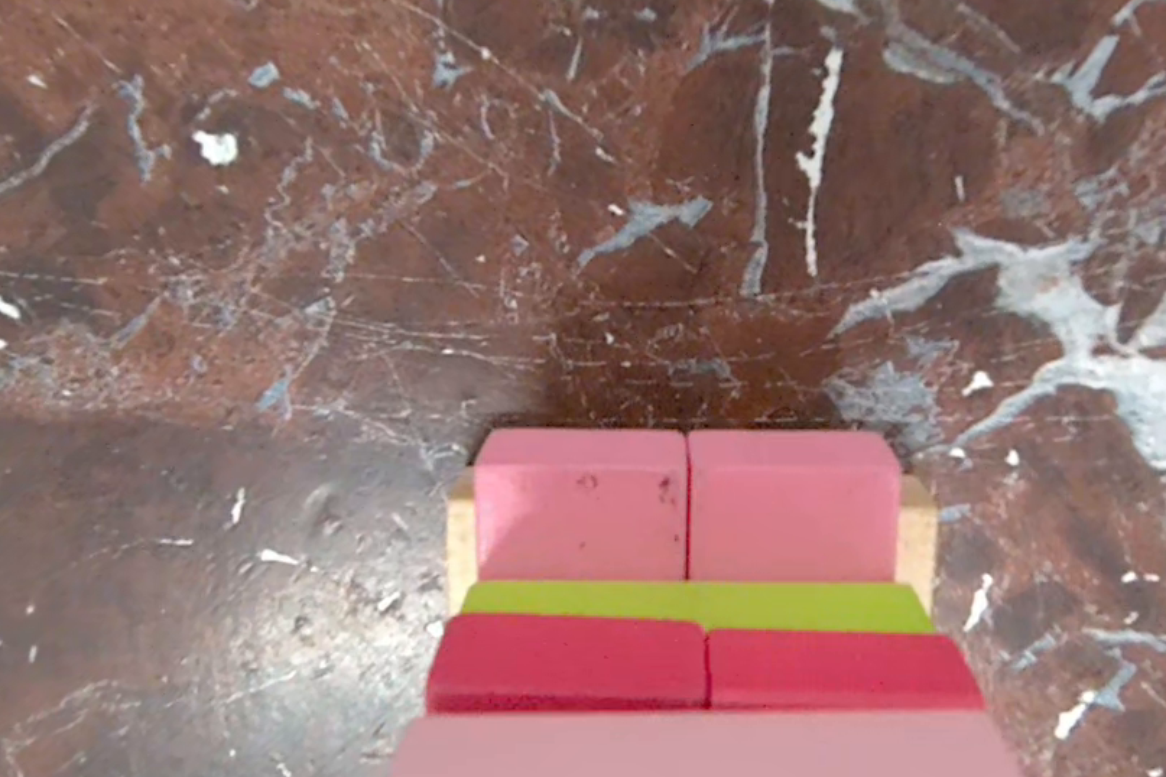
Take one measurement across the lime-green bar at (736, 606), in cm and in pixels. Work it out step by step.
True size ≈ 5.9 cm
Edge pixels: (463, 604), (925, 609)
Size in the image = sqrt((925 - 463)^2 + (609 - 604)^2) = 462 px
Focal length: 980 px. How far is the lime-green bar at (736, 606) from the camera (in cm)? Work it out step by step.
Depth = focal length * true size / size in the image = 980 * 5.9 / 462 = 12.5 cm
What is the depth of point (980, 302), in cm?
15.9
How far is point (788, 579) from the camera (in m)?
0.13
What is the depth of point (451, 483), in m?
0.16
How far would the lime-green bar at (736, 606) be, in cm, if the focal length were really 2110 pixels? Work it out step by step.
Depth = focal length * true size / size in the image = 2110 * 5.9 / 462 = 26.9 cm
